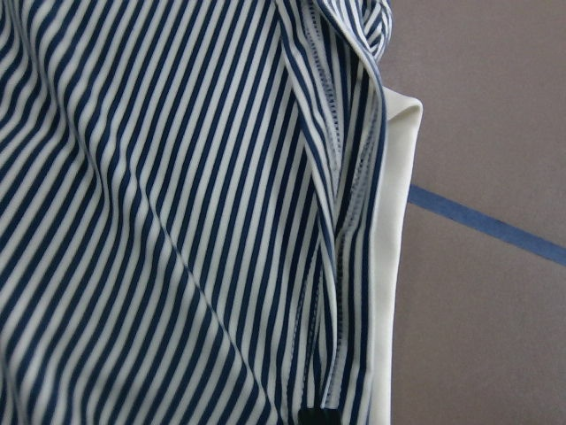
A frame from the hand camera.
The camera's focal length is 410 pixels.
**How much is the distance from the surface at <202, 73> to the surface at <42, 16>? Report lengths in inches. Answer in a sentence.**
As the crow flies, the surface at <202, 73> to the surface at <42, 16> is 2.7 in.

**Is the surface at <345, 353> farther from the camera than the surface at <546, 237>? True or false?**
false

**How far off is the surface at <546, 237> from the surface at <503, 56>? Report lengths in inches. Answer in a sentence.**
The Euclidean distance from the surface at <503, 56> to the surface at <546, 237> measures 4.4 in.

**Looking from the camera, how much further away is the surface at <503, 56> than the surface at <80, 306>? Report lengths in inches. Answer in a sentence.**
Subtracting the depth of the surface at <80, 306> from that of the surface at <503, 56> gives 3.4 in.

